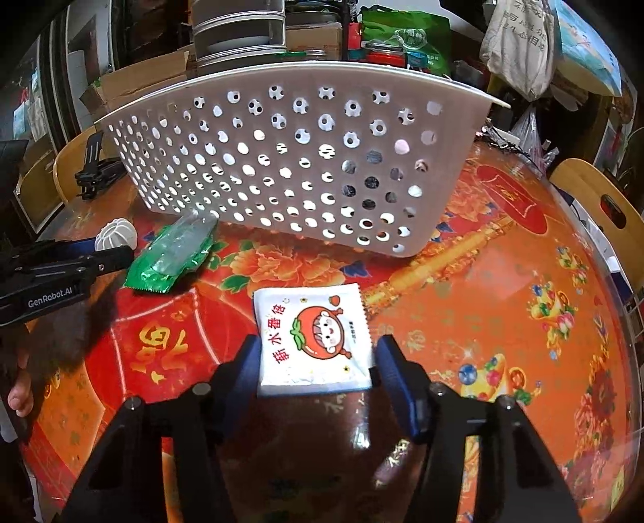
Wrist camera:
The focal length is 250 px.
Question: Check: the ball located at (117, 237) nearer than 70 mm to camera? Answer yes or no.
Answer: no

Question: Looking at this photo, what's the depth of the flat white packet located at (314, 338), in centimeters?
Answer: Its depth is about 12.5 cm.

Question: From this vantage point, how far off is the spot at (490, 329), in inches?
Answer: Roughly 5.4 in from the viewpoint.

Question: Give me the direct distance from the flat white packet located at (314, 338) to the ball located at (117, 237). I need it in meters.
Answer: Straight line: 0.179 m.

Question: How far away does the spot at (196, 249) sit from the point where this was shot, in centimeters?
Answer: 15.7 cm, roughly.

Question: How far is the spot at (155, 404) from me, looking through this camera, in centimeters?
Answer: About 6.4 cm from the camera.

